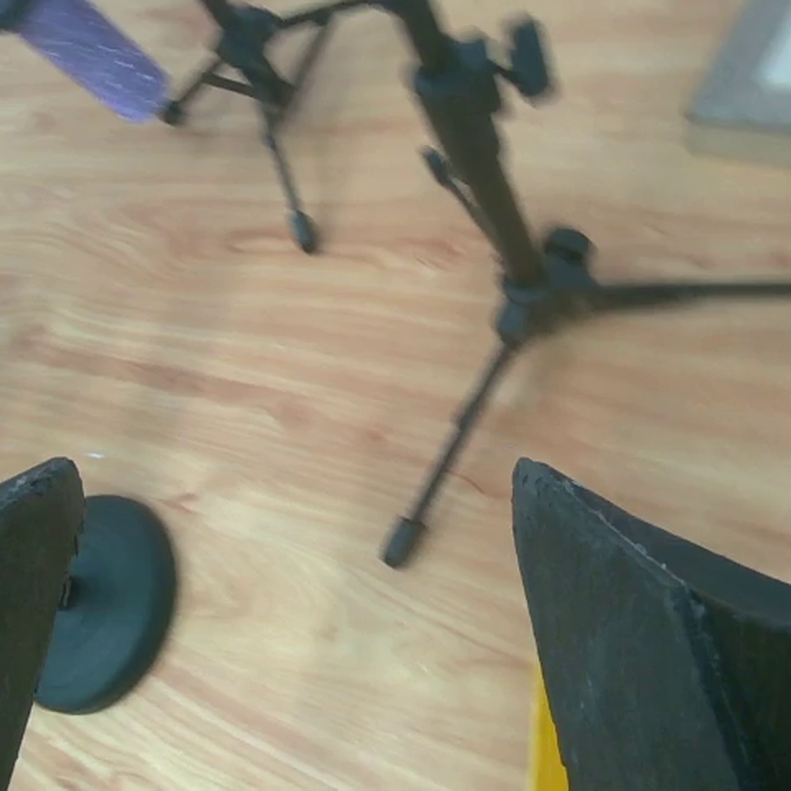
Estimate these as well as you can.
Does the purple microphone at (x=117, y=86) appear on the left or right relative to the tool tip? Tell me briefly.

Pretty sure it's left.

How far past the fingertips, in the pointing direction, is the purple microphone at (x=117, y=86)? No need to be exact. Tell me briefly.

Something like 29 centimetres.

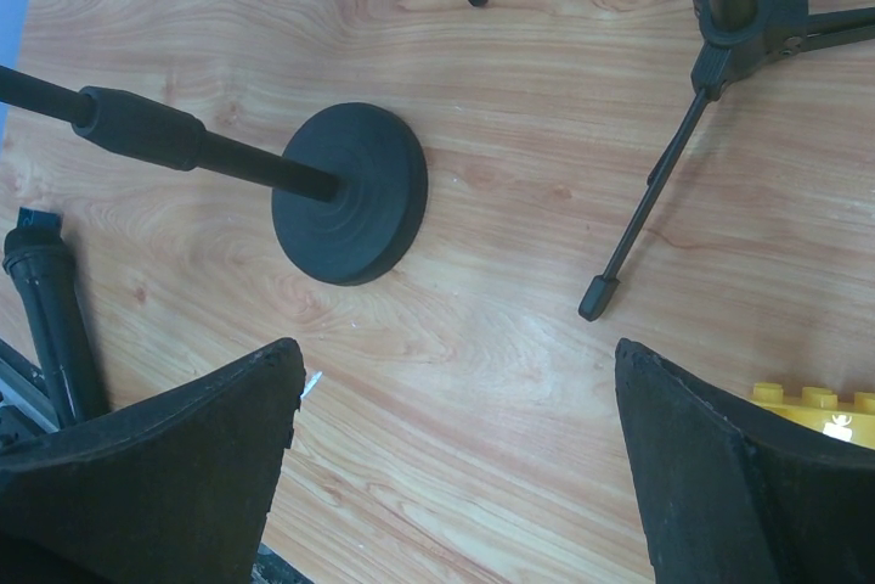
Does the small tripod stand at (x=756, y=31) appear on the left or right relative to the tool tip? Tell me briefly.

Pretty sure it's right.

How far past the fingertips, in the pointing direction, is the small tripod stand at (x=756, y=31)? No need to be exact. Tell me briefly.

Something like 10 centimetres.

